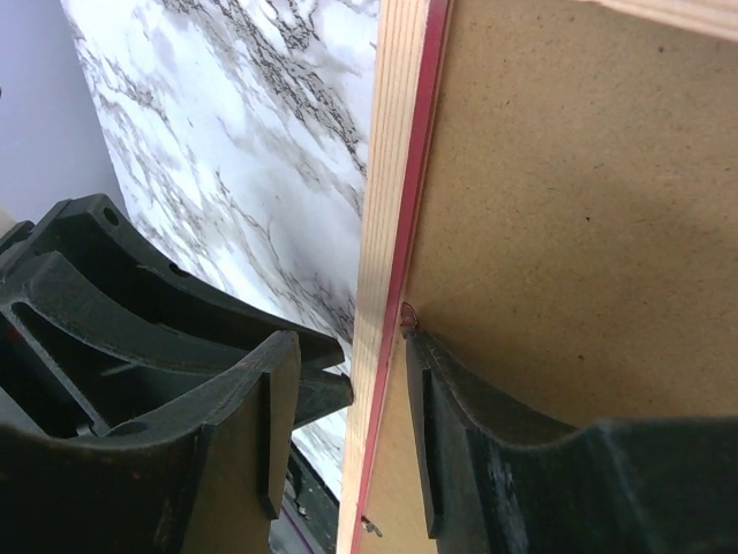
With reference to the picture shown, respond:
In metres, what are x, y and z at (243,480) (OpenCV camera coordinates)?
(-0.023, 0.036, 0.080)

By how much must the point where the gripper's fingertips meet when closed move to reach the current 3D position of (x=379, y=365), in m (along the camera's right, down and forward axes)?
(0.009, 0.013, 0.024)

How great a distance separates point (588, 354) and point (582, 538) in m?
0.078

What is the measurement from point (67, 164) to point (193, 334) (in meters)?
0.420

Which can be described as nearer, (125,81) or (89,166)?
(125,81)

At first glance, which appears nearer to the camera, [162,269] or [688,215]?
[688,215]

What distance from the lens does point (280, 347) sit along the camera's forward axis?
12.2 cm

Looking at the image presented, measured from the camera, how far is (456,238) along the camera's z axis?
0.397 ft

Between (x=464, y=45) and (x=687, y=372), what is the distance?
0.269 ft

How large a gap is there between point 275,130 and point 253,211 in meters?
0.062

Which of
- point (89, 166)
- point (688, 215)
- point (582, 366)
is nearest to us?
point (688, 215)

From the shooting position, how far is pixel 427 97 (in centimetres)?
10.6

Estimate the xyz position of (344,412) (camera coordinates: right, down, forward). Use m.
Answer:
(-0.016, 0.077, 0.264)

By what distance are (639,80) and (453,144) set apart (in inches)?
1.64

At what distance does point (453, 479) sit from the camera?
0.231ft

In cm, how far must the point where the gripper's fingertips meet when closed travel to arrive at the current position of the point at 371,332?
1.9

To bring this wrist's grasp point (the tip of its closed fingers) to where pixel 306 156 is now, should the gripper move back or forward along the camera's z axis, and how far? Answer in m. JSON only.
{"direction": "forward", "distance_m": 0.032}

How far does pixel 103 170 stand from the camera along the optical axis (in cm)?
51.2

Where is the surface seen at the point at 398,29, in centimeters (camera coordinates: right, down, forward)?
(0.6, -5.6, 10.1)

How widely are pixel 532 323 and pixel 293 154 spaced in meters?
0.121

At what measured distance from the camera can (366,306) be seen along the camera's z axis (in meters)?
0.162

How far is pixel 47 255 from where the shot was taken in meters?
0.132

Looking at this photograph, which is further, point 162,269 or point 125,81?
point 125,81

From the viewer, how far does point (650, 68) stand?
0.074m

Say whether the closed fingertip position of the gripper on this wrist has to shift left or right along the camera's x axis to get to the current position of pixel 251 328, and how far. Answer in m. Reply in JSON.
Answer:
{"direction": "left", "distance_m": 0.045}

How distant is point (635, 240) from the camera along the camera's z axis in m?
0.087

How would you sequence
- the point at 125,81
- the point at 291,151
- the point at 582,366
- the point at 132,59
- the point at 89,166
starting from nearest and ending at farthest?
the point at 582,366 → the point at 291,151 → the point at 132,59 → the point at 125,81 → the point at 89,166
